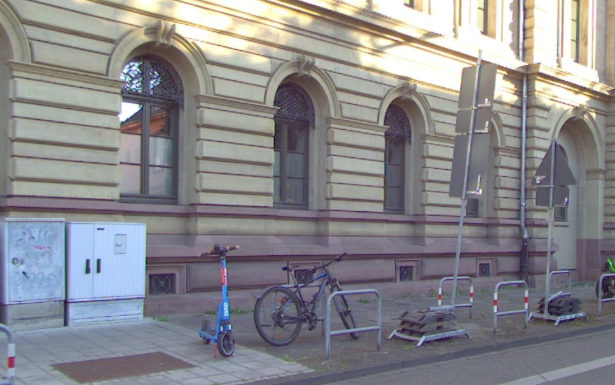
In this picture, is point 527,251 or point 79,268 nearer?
point 79,268

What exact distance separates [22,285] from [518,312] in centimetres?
815

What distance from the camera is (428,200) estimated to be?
1466 cm

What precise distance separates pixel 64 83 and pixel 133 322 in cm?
354

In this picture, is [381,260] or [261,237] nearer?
[261,237]

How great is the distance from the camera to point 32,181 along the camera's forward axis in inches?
358

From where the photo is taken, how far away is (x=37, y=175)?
9089mm

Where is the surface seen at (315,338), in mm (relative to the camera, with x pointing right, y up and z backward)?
(101, -1852, -8217)

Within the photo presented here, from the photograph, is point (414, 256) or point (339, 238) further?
point (414, 256)

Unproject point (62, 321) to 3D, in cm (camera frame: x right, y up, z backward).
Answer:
(-338, -170, -861)

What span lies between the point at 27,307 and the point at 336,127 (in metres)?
6.80

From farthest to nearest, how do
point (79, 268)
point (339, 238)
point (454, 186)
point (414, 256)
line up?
point (414, 256) > point (339, 238) > point (454, 186) > point (79, 268)

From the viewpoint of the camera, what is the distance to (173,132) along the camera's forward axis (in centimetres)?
1122

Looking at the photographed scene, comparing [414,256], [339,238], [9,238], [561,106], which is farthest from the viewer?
[561,106]

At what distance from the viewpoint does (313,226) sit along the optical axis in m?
12.8

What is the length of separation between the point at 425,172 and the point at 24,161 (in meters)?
8.85

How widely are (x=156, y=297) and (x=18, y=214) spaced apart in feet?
8.38

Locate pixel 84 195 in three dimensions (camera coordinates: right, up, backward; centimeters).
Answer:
(-336, -5, -954)

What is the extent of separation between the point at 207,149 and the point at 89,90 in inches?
83.4

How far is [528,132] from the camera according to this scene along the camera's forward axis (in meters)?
17.2

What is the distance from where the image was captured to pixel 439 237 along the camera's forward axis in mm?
14769

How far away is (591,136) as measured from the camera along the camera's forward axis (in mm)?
19617

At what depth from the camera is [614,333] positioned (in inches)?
386
